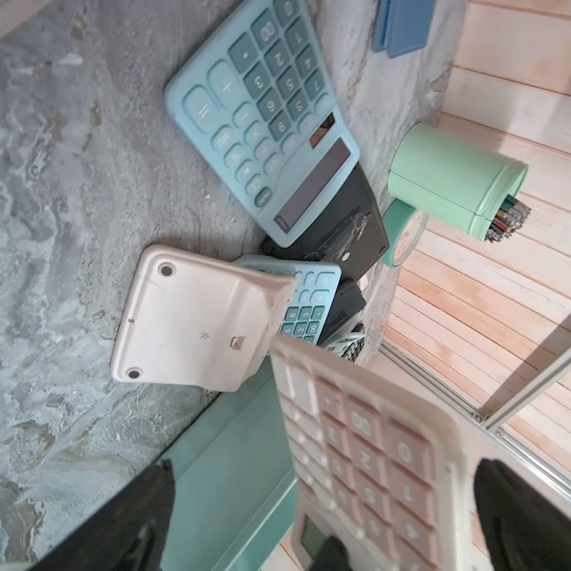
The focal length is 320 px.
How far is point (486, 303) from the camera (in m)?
0.705
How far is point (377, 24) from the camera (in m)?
0.292
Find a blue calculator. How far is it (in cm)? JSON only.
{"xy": [248, 98], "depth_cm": 21.6}
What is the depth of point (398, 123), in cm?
41.4
